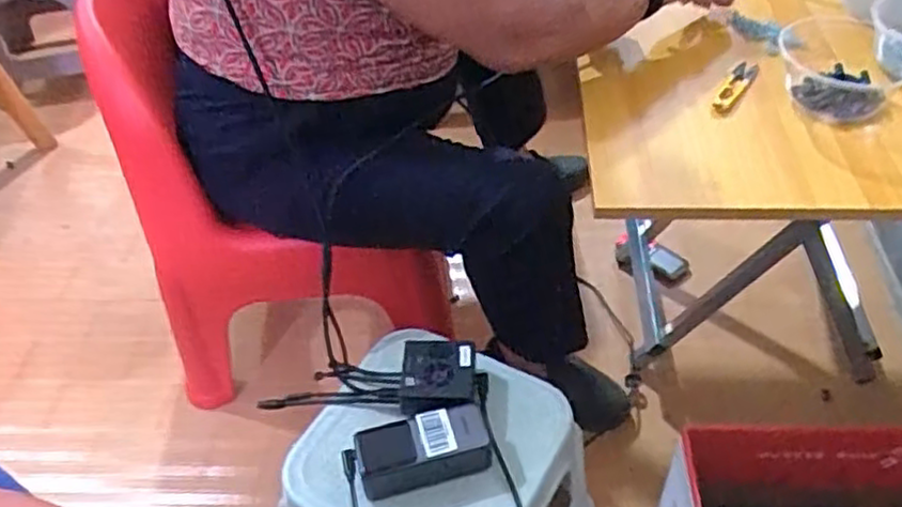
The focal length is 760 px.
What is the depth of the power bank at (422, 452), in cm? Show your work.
Edges: (357, 468), (487, 431)
Actual span ≈ 13.5 cm
Apparent span = √((487 - 357)² + (468 - 431)²) = 135 px
Distance = focal length × actual span / apparent span = 760 × 13.5 / 135 = 76.0 cm
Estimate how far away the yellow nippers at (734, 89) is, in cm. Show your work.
Edges: (756, 63), (718, 115)
Actual span ≈ 7.2 cm
Apparent span = √((756 - 718)² + (115 - 63)²) = 64 px
Distance = focal length × actual span / apparent span = 760 × 7.2 / 64 = 85.5 cm
